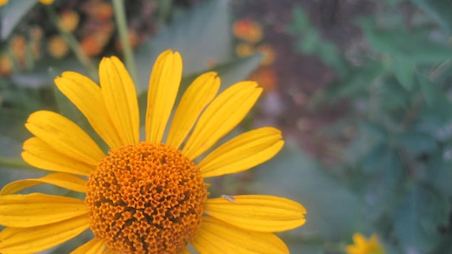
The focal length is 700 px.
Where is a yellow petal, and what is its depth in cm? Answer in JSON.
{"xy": [32, 210], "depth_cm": 13.4}
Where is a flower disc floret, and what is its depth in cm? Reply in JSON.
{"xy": [146, 201], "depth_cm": 13.8}
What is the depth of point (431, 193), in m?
0.19
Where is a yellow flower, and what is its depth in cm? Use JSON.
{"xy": [148, 204], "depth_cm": 13.9}
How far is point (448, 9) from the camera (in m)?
0.16
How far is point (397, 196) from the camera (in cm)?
18.8
